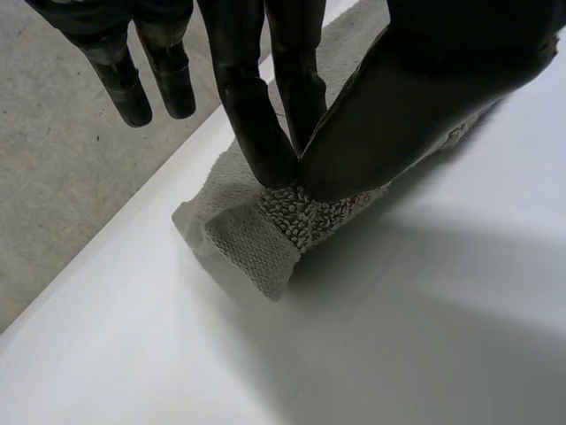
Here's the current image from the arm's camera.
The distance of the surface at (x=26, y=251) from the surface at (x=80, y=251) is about 0.07 m.
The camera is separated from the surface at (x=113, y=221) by 0.55 m.
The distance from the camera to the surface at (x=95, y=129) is 0.55 m.
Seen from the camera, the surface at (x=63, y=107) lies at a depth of 0.52 m.
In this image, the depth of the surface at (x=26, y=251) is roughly 0.51 m.
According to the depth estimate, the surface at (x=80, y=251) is 0.55 m from the camera.
